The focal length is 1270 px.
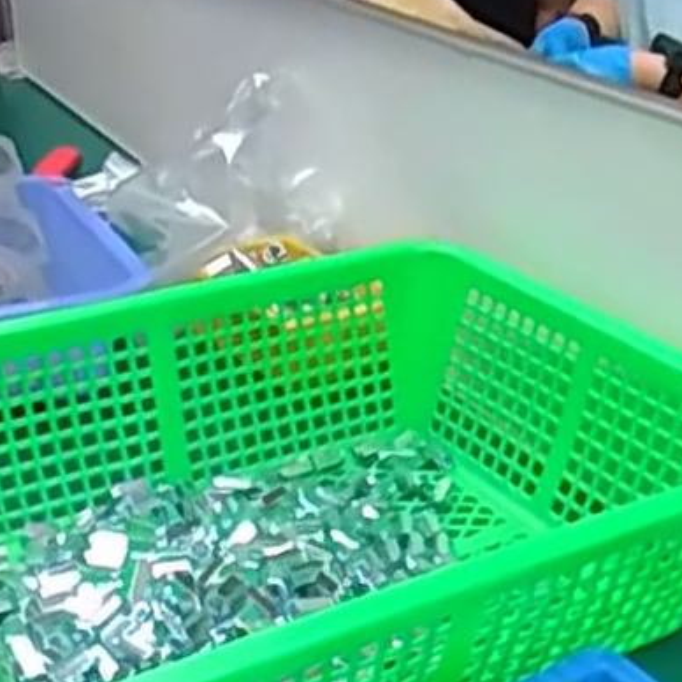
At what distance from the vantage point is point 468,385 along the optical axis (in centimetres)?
74.3

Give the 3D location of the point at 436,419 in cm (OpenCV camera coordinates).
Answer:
(5.7, 4.7, 75.5)

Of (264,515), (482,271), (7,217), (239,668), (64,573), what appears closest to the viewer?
(239,668)

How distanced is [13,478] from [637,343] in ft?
1.07

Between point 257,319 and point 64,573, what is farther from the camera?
point 257,319

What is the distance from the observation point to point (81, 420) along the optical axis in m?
0.66

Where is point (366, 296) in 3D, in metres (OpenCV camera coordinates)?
(0.015, -0.026, 0.761)

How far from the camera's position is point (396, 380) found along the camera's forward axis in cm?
77.1

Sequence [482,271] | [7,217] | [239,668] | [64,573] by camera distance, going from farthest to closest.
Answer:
[7,217] → [482,271] → [64,573] → [239,668]

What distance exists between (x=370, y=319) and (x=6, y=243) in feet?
0.91

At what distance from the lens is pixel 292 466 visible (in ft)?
2.40

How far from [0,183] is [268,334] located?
12.12 inches

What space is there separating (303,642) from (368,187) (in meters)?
0.56

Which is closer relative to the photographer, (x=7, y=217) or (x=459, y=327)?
(x=459, y=327)

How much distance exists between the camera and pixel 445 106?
34.00 inches

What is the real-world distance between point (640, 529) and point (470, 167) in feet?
1.35

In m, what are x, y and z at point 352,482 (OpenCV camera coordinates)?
(0.006, 0.080, 0.711)

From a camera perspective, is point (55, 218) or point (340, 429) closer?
point (340, 429)

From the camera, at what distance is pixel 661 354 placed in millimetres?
633

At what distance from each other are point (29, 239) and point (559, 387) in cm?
39.0

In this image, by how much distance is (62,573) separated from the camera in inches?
23.48

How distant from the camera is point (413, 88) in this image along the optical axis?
34.86 inches

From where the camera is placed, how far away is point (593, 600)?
0.53 meters
